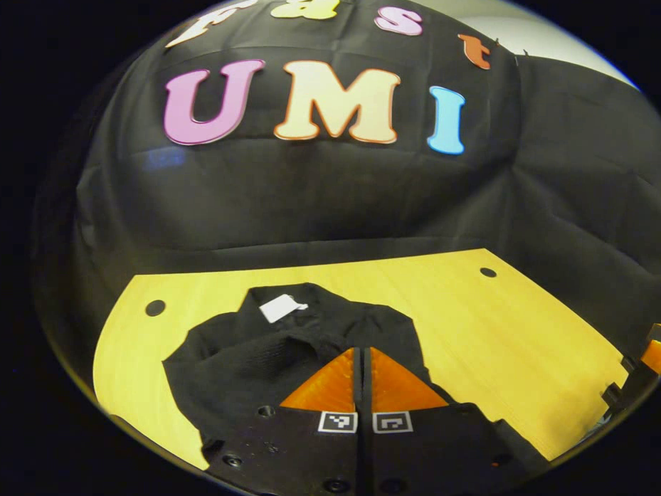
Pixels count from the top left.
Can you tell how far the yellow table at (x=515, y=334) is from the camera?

27.1 centimeters

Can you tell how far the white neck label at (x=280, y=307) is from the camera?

36.1 centimeters

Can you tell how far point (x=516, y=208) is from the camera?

59.6 centimeters

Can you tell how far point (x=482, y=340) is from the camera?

27.6 centimeters

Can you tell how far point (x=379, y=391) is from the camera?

8.5 centimeters

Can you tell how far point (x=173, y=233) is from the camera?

55.8 centimeters

